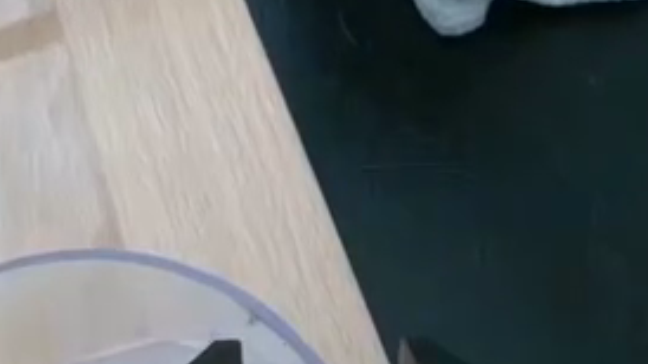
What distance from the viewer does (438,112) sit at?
1.141ft

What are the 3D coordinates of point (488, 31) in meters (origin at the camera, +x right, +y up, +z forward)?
(0.073, 0.067, 0.361)

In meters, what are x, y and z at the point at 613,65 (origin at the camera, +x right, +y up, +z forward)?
(0.126, 0.050, 0.352)

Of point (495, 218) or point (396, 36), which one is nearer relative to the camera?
point (495, 218)

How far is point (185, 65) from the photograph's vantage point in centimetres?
19.7

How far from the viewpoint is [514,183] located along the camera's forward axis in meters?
0.33

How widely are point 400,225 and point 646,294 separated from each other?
0.330ft

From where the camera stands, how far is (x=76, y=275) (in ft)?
0.58

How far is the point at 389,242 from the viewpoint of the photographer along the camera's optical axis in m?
0.33

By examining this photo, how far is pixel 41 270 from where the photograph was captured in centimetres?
17.8

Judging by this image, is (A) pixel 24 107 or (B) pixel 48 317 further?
(A) pixel 24 107

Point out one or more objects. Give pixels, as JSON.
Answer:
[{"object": "small clear glass cup", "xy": [60, 268]}]

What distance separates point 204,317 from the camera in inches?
6.80

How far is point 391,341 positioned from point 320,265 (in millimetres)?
145

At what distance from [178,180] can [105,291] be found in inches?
1.27

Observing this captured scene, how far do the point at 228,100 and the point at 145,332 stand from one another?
61mm

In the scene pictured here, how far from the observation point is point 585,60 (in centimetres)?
35.4

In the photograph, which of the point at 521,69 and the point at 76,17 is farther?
the point at 521,69
